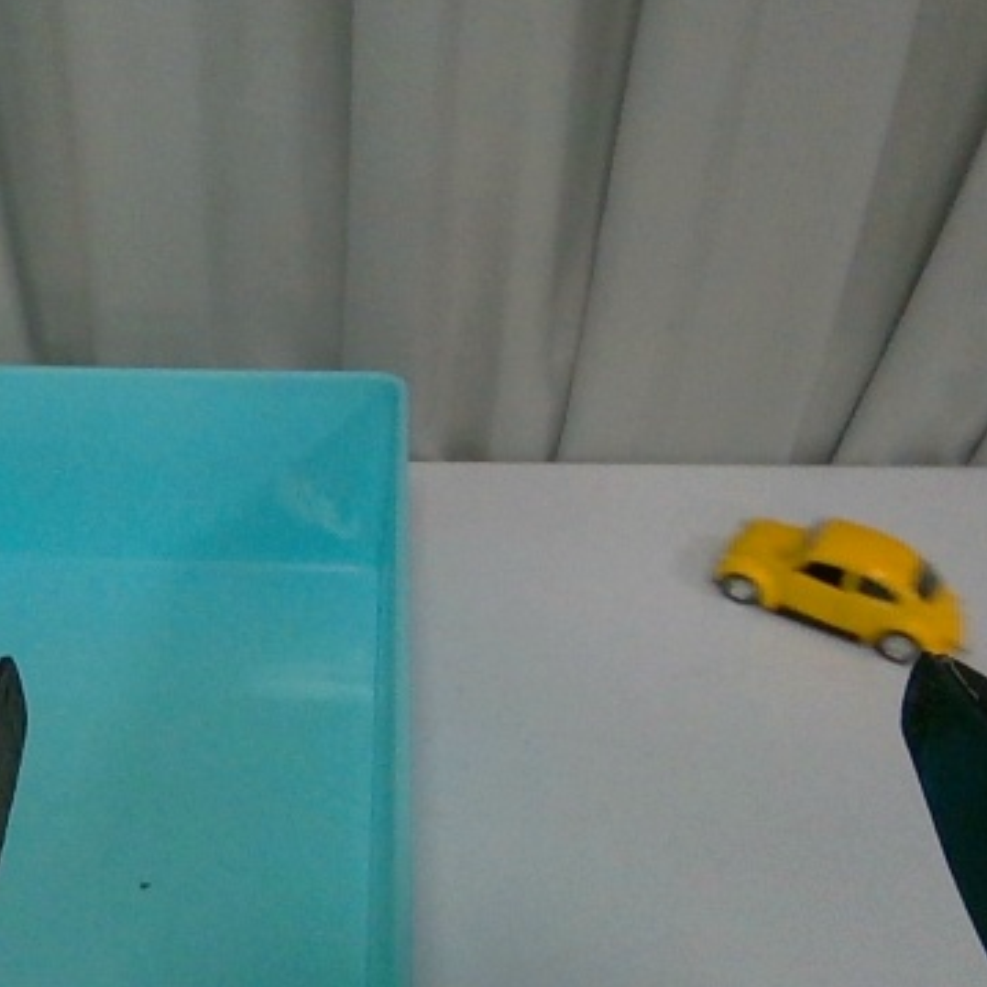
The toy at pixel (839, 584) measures 0.049 meters across.
